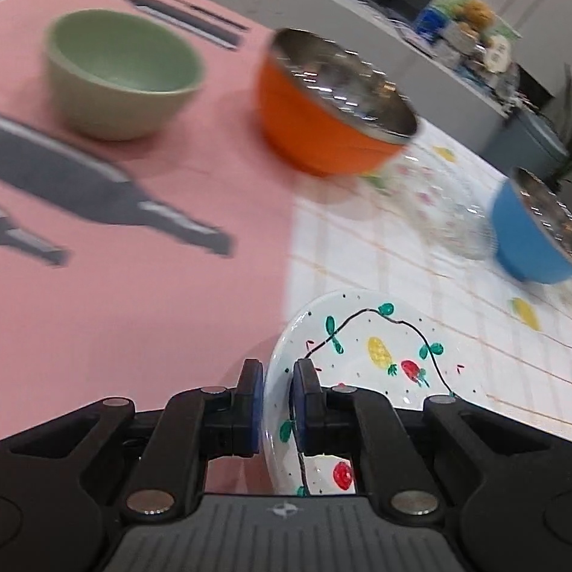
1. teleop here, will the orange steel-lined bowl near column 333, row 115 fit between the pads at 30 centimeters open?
Yes
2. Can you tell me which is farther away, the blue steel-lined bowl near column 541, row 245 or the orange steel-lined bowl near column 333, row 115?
the blue steel-lined bowl
